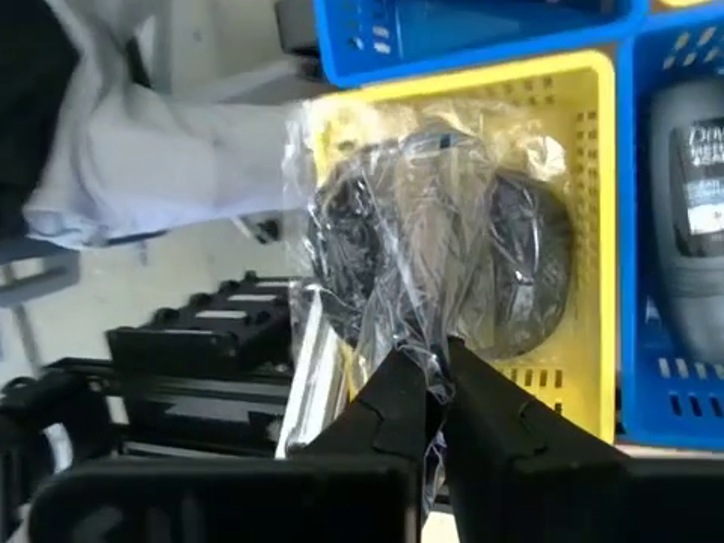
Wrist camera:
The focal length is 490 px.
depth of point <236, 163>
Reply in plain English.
Point <236, 163> sits 60.0 centimetres from the camera.
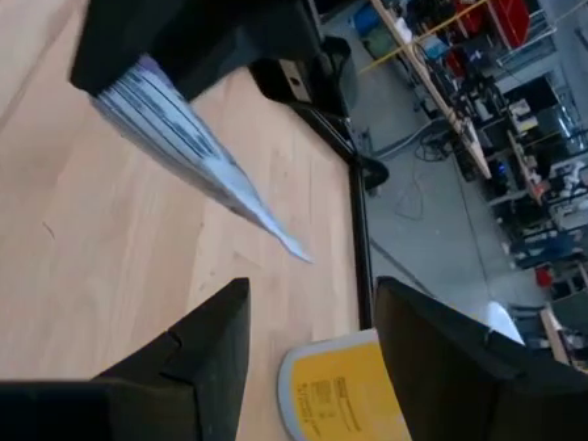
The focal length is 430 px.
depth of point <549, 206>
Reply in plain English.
Point <549, 206> sits 451.6 centimetres from the camera.
